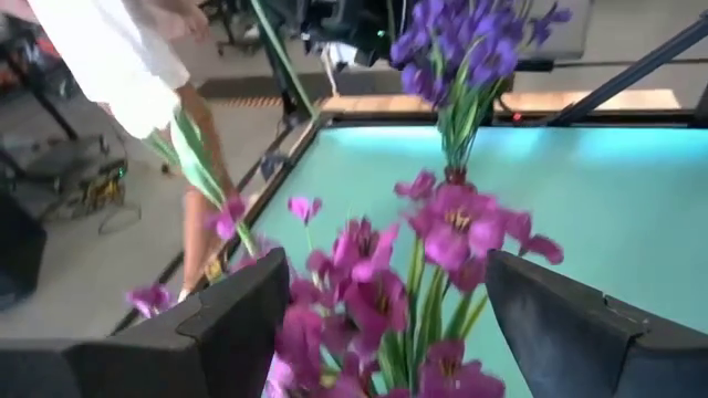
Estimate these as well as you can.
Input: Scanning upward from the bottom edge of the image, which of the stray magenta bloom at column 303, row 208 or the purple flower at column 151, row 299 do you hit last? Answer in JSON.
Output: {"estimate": "the stray magenta bloom"}
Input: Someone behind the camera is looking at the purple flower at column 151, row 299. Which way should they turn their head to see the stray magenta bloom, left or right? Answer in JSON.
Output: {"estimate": "right"}
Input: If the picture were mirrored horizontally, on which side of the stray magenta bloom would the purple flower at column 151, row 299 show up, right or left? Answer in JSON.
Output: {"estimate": "right"}
